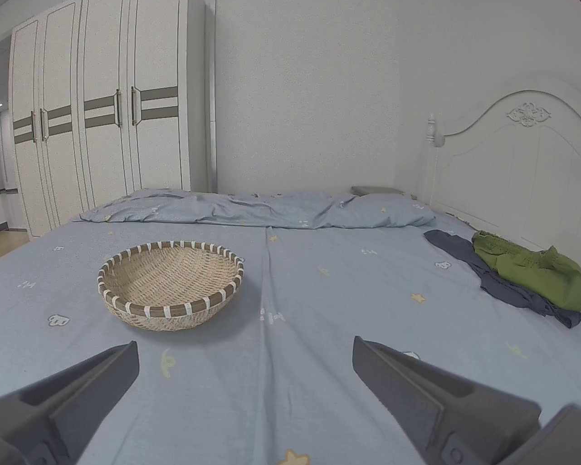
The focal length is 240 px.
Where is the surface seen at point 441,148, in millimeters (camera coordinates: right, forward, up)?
(938, 1305, 501)

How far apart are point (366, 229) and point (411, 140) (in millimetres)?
1230

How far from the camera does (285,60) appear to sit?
159.2 centimetres

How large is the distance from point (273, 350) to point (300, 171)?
1.705 meters

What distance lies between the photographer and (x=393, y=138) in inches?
75.36

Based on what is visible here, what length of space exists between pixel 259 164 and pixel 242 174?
158 millimetres

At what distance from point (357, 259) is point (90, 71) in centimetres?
182.3

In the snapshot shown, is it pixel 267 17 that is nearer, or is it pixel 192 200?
pixel 192 200

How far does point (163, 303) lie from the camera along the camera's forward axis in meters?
0.398

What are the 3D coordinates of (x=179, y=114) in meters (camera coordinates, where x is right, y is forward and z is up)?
(-0.626, 1.178, 0.697)

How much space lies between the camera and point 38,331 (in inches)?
9.63

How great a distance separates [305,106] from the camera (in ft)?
5.692

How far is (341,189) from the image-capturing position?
1.975 meters

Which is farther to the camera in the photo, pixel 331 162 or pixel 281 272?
pixel 331 162

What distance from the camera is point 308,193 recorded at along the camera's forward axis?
1165mm

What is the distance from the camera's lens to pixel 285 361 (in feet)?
1.035

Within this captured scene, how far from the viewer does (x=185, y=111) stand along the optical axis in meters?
1.181

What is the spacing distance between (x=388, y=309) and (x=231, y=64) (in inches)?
75.40

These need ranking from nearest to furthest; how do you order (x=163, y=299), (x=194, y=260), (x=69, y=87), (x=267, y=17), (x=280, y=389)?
(x=280, y=389) < (x=163, y=299) < (x=194, y=260) < (x=69, y=87) < (x=267, y=17)

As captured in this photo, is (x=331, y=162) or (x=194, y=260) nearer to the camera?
(x=194, y=260)

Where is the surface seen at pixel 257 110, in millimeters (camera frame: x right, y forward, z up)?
(-230, 1696, 954)

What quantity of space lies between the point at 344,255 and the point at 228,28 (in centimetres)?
191.0

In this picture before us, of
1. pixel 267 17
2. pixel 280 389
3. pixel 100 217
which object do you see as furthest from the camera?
pixel 267 17
